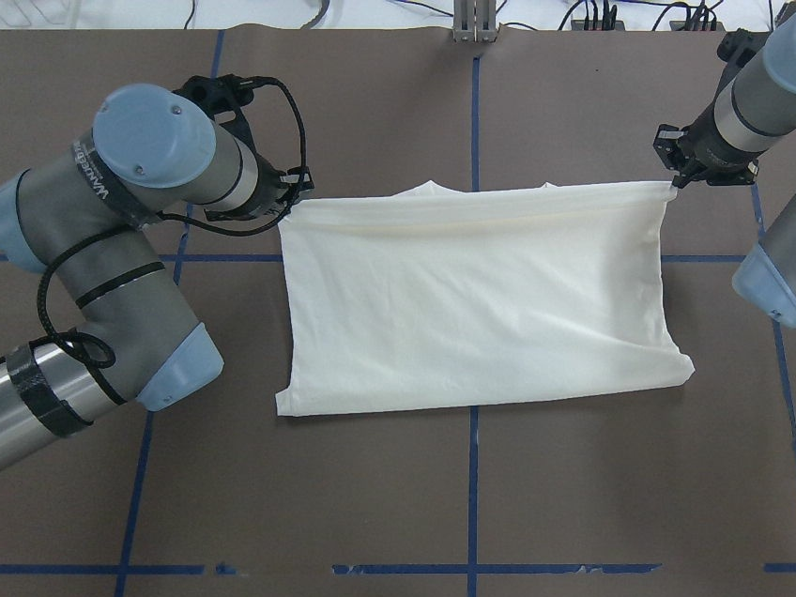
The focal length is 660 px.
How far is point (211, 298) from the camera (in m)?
0.87
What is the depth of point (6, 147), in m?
0.95
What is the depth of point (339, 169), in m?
0.94
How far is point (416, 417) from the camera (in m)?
0.82
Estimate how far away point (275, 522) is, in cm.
77.1
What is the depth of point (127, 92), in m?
0.49
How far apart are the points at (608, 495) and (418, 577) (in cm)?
24.4
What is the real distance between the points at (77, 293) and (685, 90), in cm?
86.2
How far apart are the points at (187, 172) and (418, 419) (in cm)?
41.1
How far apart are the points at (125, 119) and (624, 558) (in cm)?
65.8
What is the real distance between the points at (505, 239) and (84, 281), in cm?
48.8
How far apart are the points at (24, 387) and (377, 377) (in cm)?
37.9
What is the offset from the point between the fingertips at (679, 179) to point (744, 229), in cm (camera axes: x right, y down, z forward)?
11.5, 5.0, 8.1
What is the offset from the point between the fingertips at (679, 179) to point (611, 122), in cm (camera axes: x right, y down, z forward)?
-6.1, -11.9, 13.9
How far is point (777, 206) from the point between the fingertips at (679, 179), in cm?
19.4
